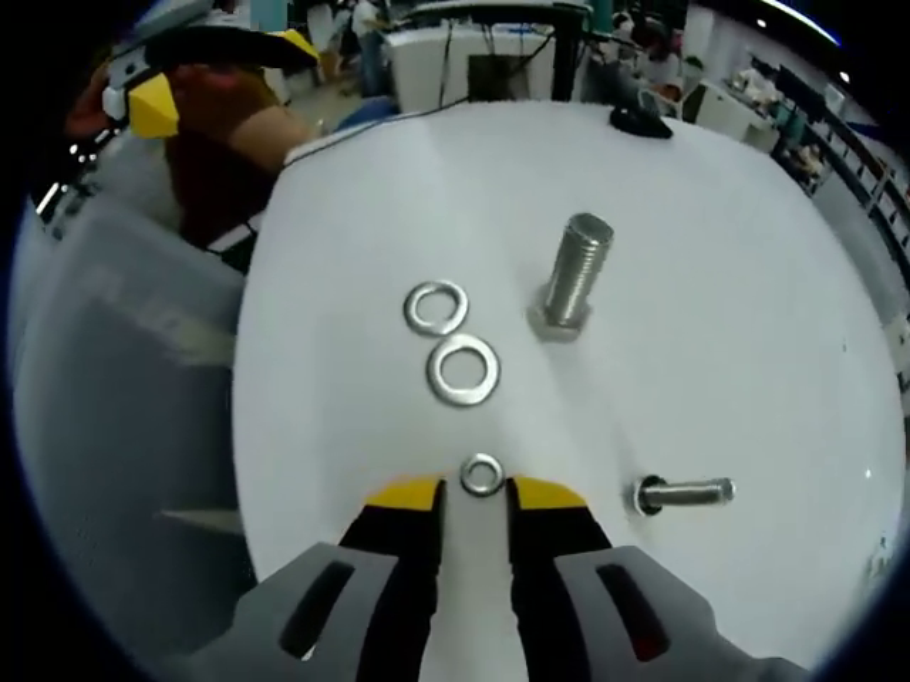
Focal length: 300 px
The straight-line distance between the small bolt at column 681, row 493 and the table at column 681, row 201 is 27 cm.
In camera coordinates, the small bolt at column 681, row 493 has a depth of 8 cm.
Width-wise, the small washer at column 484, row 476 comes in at 2 cm.
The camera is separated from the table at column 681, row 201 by 21 cm.
